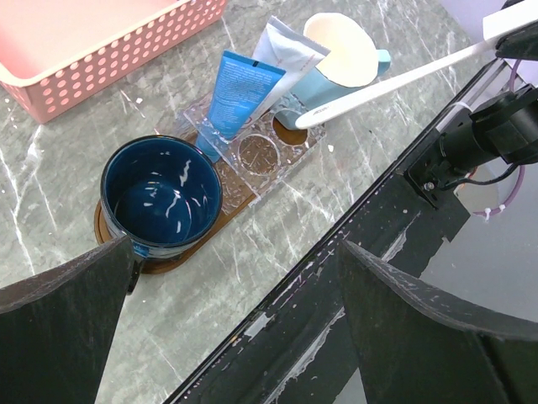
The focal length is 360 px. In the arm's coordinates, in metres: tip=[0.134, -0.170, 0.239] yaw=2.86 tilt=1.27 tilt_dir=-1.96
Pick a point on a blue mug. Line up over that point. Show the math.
Blue mug: pixel (160, 198)
Where the gripper would land: (161, 300)
Gap right in the image ≈ -0.014 m
Gap up in the image ≈ 0.089 m
Image right, in the arm's axes = (cos(yaw), sin(yaw)) = (cos(2.86), sin(2.86)) = (-0.961, 0.278)
Image up, in the arm's axes = (-sin(yaw), cos(yaw)) = (-0.278, -0.961)
Move = gap right * image right + gap up * image up = -0.014 * (-0.961, 0.278) + 0.089 * (-0.278, -0.961) = (-0.011, -0.089) m
New position = tip + move = (0.134, -0.170) + (-0.011, -0.089) = (0.123, -0.259) m
Length of the move = sqrt((-0.011)^2 + (-0.089)^2) = 0.090 m
Already lined up (within 0.02 m)? 0.090 >= 0.02, so no
